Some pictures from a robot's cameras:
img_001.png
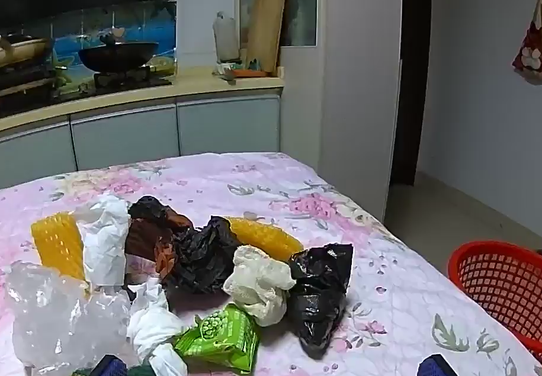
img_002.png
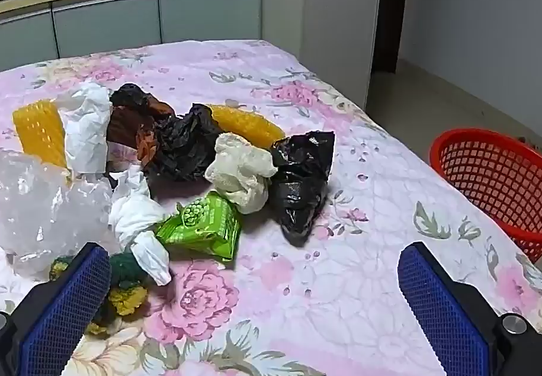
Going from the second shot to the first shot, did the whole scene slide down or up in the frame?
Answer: down
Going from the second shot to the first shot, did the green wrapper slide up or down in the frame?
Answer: down
